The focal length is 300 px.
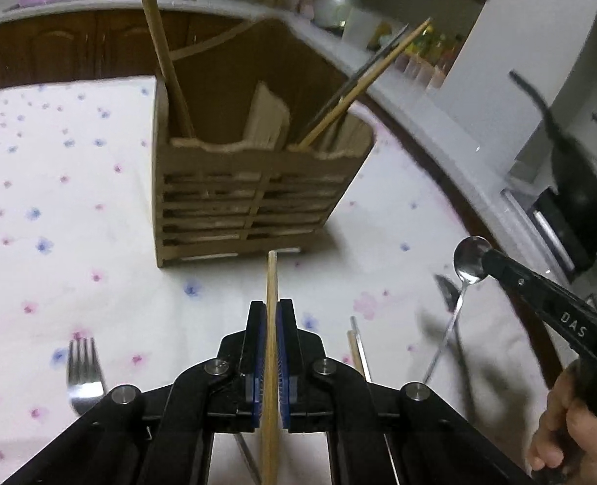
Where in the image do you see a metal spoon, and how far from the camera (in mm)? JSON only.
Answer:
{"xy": [471, 261], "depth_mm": 206}

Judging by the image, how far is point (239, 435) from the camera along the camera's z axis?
0.546 ft

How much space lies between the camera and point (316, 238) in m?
0.307

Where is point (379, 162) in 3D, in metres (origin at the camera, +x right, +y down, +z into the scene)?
(0.132, -0.129, 0.466)

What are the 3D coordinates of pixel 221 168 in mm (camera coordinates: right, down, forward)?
(-45, -44, 171)

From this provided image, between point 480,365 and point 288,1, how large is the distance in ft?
5.858

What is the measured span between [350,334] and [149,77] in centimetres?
45.6

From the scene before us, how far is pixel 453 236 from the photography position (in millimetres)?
418

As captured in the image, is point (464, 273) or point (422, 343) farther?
point (422, 343)

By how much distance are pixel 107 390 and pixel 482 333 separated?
0.388 meters

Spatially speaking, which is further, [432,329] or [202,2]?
[202,2]

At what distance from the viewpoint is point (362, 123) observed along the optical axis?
0.675 feet

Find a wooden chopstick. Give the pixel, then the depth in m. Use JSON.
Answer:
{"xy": [271, 283], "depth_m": 0.133}

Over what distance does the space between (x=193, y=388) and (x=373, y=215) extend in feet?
1.087

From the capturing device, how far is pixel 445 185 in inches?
20.29

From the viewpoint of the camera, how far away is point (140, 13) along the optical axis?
72.5 centimetres

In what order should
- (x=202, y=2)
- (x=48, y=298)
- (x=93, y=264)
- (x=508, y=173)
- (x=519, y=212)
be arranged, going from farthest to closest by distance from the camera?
(x=202, y=2) → (x=508, y=173) → (x=519, y=212) → (x=93, y=264) → (x=48, y=298)

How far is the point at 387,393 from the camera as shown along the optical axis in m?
0.073

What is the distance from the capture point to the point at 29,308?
151 millimetres

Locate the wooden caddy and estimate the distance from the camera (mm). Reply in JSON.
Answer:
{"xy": [253, 186], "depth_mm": 194}

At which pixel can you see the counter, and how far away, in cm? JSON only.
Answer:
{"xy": [13, 205], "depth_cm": 18.6}
